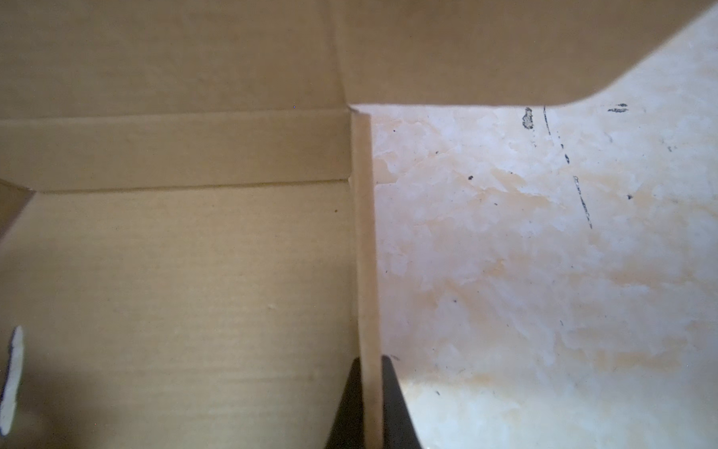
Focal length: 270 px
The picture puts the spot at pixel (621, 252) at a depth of 19 cm.
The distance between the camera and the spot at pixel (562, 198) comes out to 21 cm.
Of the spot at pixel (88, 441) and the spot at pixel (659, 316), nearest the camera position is the spot at pixel (88, 441).
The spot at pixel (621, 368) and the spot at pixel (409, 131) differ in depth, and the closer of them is the spot at pixel (621, 368).
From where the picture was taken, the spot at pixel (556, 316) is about 18 cm away.
